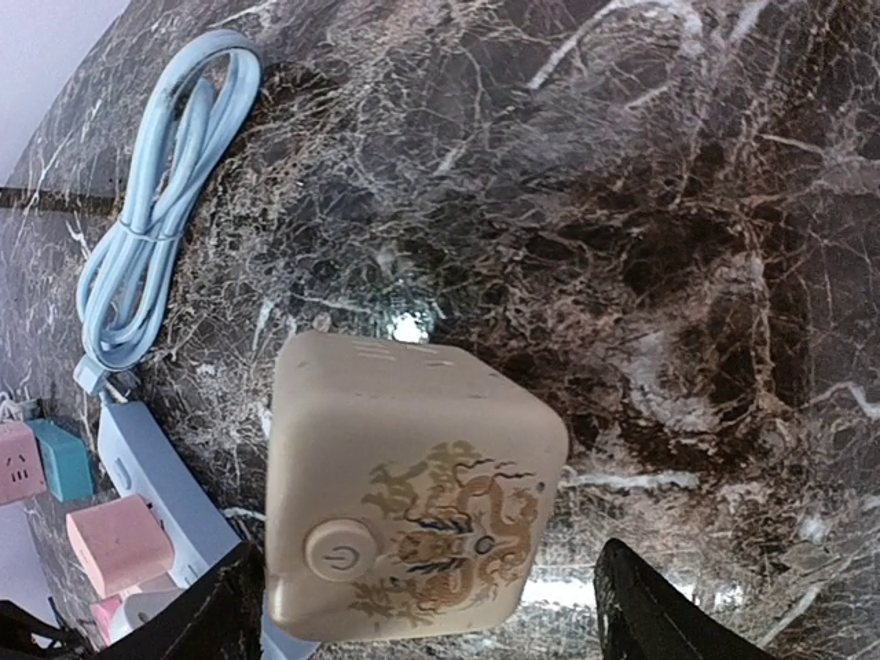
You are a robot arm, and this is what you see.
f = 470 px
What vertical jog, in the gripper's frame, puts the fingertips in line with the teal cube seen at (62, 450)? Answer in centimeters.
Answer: down 12.5cm
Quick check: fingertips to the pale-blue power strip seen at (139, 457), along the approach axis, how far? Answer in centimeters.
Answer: 9.4cm
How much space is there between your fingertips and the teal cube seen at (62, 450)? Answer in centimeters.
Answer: 35.8cm
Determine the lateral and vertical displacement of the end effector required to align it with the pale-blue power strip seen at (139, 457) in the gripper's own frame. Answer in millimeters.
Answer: left 148mm / down 59mm
